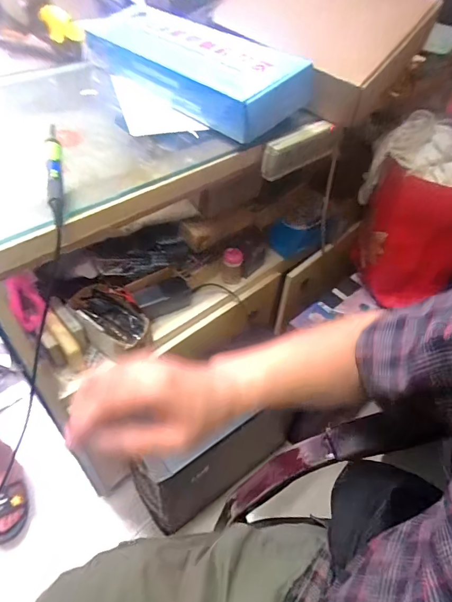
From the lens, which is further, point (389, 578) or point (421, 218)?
point (421, 218)

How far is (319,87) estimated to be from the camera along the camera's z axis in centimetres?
62.3

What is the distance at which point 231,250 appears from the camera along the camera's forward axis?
2.965 ft

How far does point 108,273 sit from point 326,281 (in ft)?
1.986

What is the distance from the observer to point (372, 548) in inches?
16.27

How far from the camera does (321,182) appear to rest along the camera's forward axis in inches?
38.28

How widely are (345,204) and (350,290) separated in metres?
0.243

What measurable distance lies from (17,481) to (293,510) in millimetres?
828

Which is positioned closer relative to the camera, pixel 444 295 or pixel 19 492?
pixel 444 295

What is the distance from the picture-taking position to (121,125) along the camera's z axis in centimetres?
92.5

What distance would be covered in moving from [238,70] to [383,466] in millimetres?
847

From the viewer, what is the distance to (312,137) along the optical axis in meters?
0.666

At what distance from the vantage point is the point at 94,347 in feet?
2.539

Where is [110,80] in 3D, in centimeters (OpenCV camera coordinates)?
(-25.2, -48.1, 84.2)

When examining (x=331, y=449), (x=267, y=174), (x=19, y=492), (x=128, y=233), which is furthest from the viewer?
(x=19, y=492)

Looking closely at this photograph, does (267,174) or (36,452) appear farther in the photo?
(36,452)

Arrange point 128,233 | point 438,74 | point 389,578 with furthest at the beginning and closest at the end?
point 438,74 → point 128,233 → point 389,578

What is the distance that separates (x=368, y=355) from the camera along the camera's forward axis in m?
0.406

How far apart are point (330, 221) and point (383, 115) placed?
28.5 centimetres

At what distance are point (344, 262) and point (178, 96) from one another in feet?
2.126

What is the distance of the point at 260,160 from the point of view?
2.170 feet

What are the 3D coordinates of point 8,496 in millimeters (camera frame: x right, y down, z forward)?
(-573, 518, 1020)

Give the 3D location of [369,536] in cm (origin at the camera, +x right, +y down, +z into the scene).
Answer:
(16.3, 26.8, 44.0)
